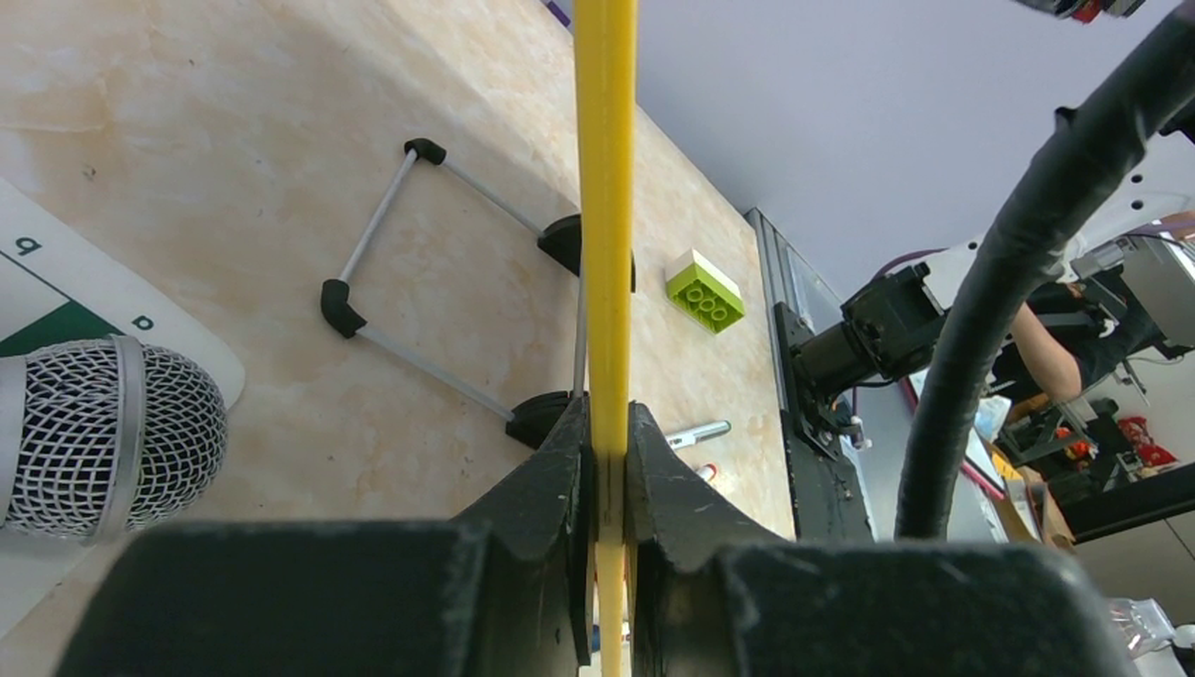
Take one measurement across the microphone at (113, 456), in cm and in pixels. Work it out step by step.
Physical span ≈ 4.9 cm
Opposite edges: (113, 336), (113, 536)
Span in the image = 536 − 336 = 200 px
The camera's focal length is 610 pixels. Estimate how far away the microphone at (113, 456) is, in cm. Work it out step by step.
Depth = focal length × physical span ÷ span in the image = 610 × 4.9 ÷ 200 = 14.9 cm
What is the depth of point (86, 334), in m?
0.184
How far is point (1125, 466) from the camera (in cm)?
268.8
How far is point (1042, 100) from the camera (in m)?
0.718
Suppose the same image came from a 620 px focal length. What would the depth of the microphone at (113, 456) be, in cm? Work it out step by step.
Depth = focal length × physical span ÷ span in the image = 620 × 4.9 ÷ 200 = 15.2 cm
